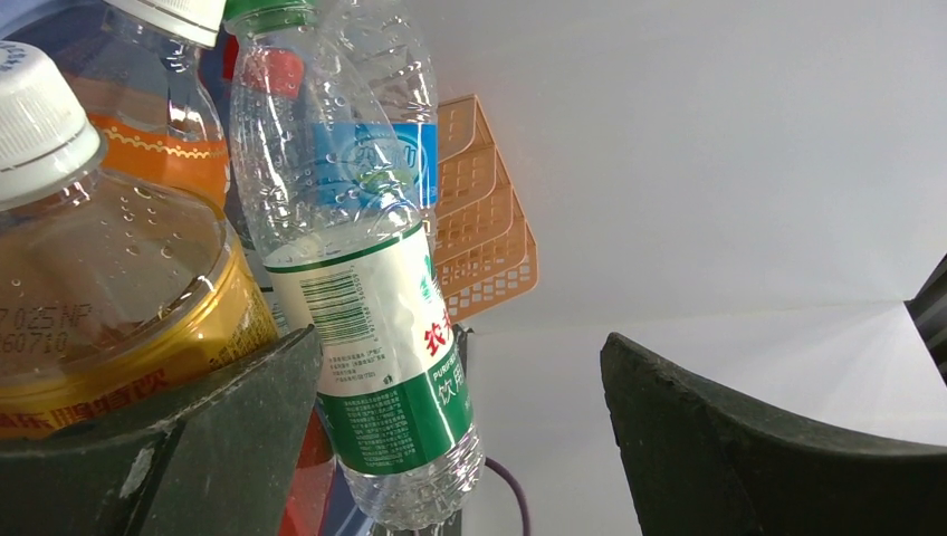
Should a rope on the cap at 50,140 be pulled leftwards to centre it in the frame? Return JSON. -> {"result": "no"}
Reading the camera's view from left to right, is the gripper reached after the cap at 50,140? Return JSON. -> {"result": "yes"}
